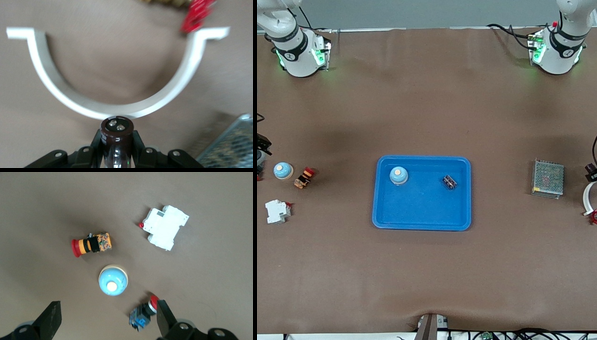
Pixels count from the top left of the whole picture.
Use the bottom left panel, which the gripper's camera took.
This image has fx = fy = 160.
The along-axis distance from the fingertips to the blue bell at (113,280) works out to 157 millimeters.
